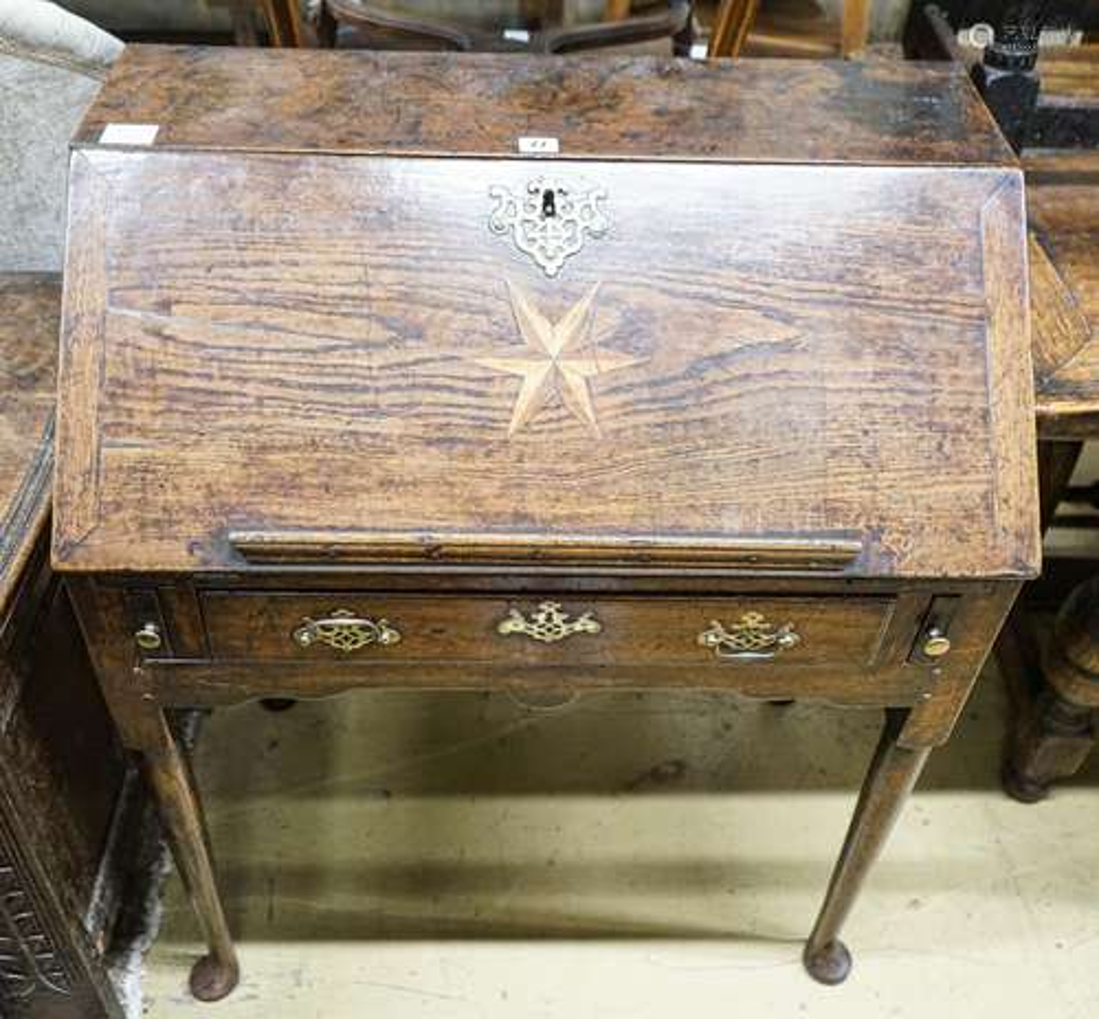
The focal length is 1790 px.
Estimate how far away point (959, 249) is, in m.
1.43
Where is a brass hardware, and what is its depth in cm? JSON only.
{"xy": [548, 220], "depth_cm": 141.4}
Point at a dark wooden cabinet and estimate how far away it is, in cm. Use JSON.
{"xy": [541, 392], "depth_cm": 140.5}
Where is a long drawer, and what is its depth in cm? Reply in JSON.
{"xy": [550, 631], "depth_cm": 144.6}
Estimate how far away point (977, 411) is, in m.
1.41
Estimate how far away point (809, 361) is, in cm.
141.4
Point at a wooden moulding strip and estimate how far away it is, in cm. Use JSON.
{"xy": [537, 550], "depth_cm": 136.0}
